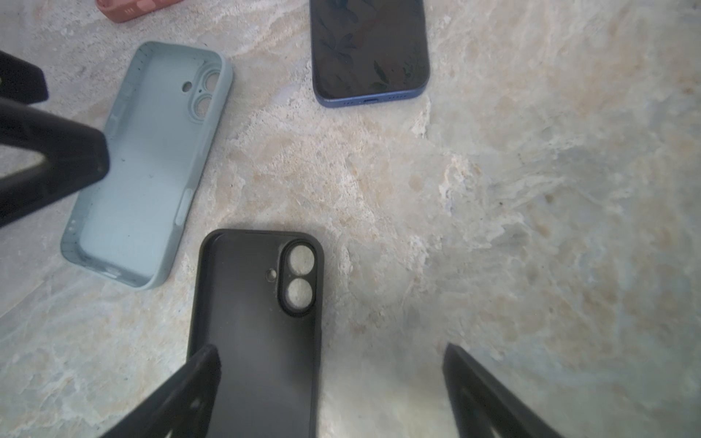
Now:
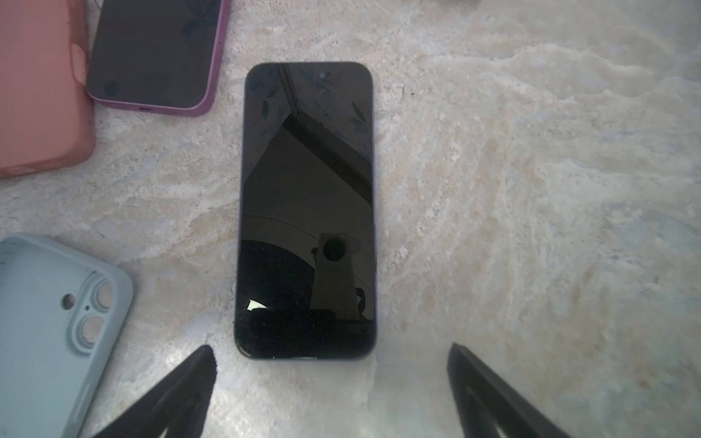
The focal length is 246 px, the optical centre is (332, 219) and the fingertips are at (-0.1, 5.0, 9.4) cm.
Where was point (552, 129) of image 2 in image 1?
out of view
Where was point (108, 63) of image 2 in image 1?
out of view
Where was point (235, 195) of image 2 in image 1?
[302, 1]
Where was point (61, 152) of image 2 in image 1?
out of view
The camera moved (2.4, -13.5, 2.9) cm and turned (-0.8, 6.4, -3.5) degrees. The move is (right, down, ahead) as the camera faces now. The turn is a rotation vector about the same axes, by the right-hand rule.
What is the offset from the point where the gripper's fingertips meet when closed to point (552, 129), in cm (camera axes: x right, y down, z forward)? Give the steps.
Match in image 1: out of view, so can't triangulate
Depth by eye ≈ 14.3 cm
Right of the camera ≈ 12.9 cm
Down from the camera ≈ -4.9 cm
Offset = (right, down, depth) - fingertips = (12.9, -4.9, 14.3) - (-0.1, 5.0, 9.4) = (13.0, -9.9, 4.9) cm
Would closing now pinch that exact spot? no
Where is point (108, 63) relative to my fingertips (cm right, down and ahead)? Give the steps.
Match in image 1: out of view, so can't triangulate
Depth by eye ≈ 14.1 cm
Right of the camera ≈ -12.8 cm
Down from the camera ≈ -8.5 cm
Offset = (right, down, depth) - fingertips = (-12.8, -8.5, 14.1) - (-0.1, 5.0, 9.4) = (-12.7, -13.5, 4.7) cm
Would closing now pinch that exact spot? no
